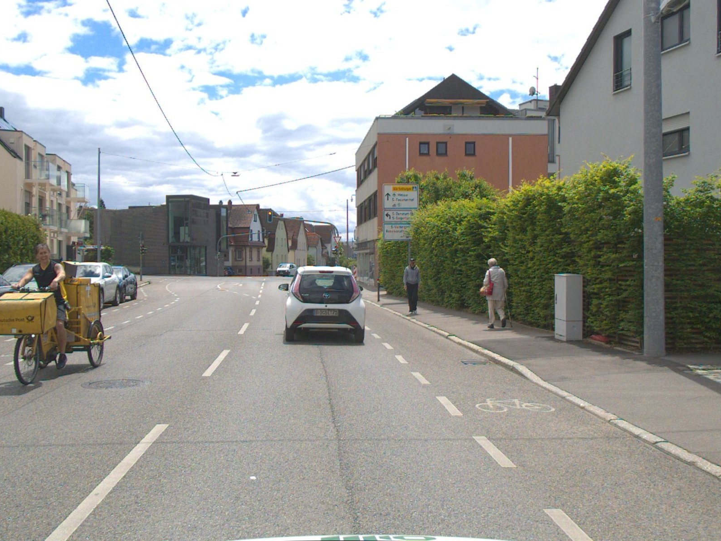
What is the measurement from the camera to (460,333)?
16056mm

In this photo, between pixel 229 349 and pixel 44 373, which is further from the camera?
pixel 229 349

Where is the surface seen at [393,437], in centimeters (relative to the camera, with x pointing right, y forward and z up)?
(30, 664, -145)

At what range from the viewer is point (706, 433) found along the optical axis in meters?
6.82

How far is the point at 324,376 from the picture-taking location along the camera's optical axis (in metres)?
10.2

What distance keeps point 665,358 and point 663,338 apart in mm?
370

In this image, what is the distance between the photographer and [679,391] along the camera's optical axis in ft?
28.7

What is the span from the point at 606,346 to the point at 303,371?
555cm

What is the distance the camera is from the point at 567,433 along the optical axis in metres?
6.90

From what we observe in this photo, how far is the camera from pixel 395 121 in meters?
47.1

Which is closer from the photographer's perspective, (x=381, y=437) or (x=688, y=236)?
(x=381, y=437)

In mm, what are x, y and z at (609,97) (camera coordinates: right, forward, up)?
(7933, 23358, 5257)

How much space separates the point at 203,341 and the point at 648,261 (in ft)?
27.6

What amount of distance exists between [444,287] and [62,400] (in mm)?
17499

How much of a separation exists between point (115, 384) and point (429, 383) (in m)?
4.09

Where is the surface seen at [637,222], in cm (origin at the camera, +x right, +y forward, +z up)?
(445, 1182, 73)

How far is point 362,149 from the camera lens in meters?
57.7

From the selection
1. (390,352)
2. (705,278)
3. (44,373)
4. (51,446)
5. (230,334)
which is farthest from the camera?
(230,334)

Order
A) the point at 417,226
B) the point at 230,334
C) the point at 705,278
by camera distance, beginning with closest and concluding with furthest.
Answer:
the point at 705,278 < the point at 230,334 < the point at 417,226

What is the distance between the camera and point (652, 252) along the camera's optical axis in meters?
11.3

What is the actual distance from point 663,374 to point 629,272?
2.88 m

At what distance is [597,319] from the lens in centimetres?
1346
